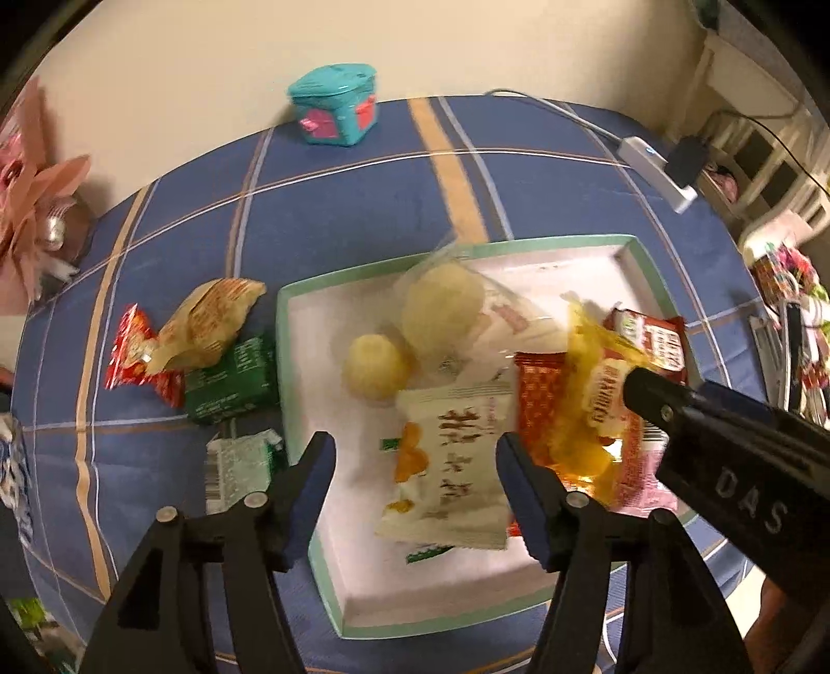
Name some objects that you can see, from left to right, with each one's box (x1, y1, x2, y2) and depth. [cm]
1. beige snack packet: [146, 278, 266, 375]; 15.7 cm
2. green snack packet: [185, 335, 279, 425]; 18.5 cm
3. green snack packet: [205, 429, 288, 514]; 16.6 cm
4. white tray: [276, 235, 677, 639]; 16.1 cm
5. teal plastic container: [288, 64, 377, 146]; 23.5 cm
6. round yellow pastry: [343, 334, 412, 401]; 17.4 cm
7. beige snack packet: [376, 382, 513, 549]; 14.3 cm
8. green snack packet: [380, 438, 400, 453]; 18.7 cm
9. clear plastic wrapper: [392, 244, 568, 386]; 16.7 cm
10. round yellow pastry: [400, 262, 485, 357]; 16.8 cm
11. green snack packet: [405, 545, 453, 564]; 15.9 cm
12. red snack packet: [514, 353, 566, 466]; 19.0 cm
13. yellow snack packet: [547, 303, 648, 482]; 13.7 cm
14. red snack packet: [603, 308, 687, 384]; 18.3 cm

